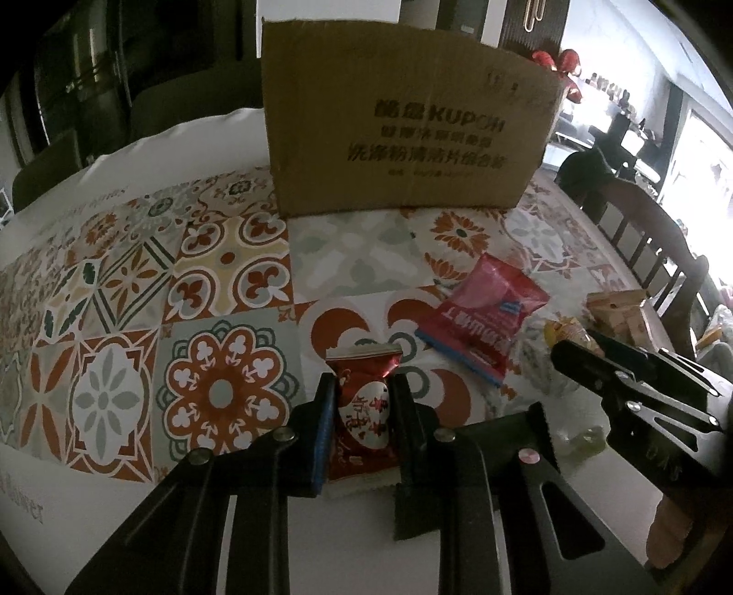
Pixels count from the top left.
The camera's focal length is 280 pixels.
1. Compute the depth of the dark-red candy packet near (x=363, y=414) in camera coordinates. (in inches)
approximately 3.9 inches
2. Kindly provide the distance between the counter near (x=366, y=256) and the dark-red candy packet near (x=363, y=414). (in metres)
approximately 0.118 metres
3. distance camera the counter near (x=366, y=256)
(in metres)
approximately 0.190 metres
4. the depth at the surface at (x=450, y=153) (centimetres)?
approximately 18.1 centimetres
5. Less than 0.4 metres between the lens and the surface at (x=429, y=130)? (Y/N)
Y
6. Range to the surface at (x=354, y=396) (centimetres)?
approximately 10.4 centimetres
